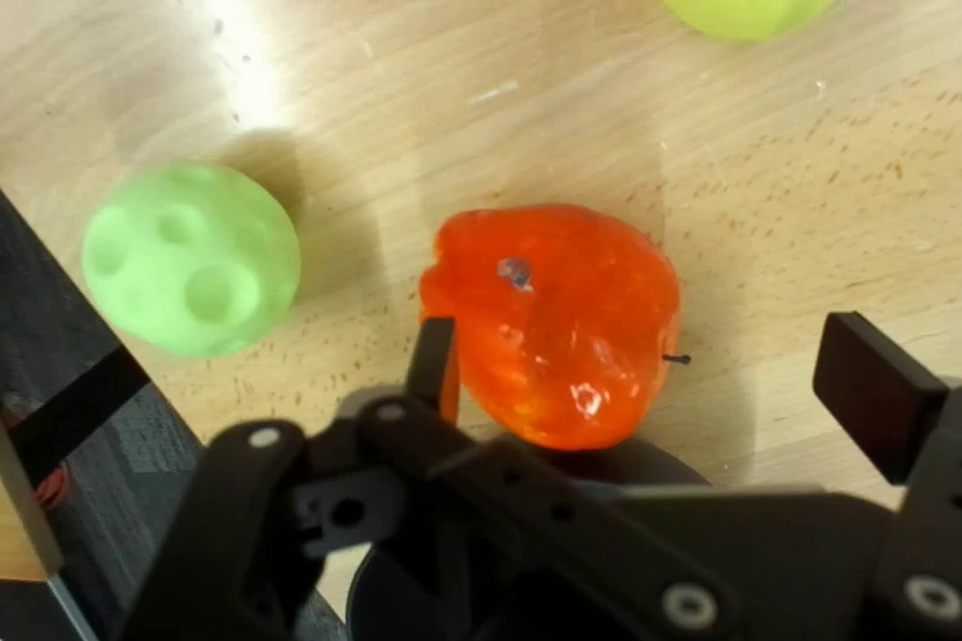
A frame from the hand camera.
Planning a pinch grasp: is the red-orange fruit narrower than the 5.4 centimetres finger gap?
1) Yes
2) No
2
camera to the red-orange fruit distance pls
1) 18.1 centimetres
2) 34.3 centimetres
1
